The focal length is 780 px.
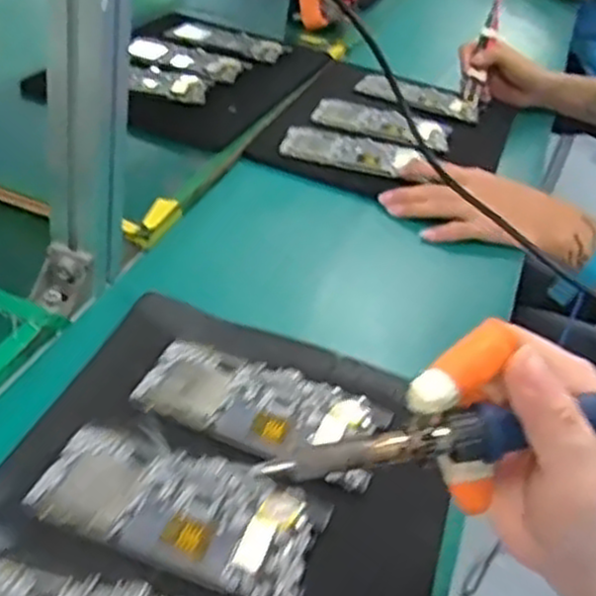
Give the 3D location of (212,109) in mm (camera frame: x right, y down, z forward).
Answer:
(-94, -208, 848)

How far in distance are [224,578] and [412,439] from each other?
0.155m

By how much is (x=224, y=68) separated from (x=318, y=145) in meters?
0.183

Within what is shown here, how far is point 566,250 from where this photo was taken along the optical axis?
75.8 cm

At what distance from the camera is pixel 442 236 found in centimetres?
74.9

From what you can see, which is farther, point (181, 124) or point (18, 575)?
point (181, 124)

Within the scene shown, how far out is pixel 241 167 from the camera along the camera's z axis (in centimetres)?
80.8

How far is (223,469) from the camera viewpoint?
1.503 feet

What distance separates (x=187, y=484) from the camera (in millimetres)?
446

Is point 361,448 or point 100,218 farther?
point 100,218

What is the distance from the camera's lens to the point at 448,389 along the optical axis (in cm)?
30.3

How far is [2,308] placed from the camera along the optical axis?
1.769ft

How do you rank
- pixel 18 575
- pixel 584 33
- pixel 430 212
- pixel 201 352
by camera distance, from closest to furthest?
pixel 18 575
pixel 201 352
pixel 430 212
pixel 584 33

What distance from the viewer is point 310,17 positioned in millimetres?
1164

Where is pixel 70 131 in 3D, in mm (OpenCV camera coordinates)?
(-156, -114, 522)

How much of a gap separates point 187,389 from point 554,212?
0.433 m

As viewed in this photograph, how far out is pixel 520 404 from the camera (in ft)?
0.949

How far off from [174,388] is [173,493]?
0.087 meters

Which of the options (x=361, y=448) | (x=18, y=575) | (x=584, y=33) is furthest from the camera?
(x=584, y=33)

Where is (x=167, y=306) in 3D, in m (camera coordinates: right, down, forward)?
(-0.098, 0.007, 0.582)

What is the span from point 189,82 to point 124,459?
546 millimetres

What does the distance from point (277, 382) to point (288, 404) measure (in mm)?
19

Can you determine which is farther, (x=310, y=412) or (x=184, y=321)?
(x=184, y=321)
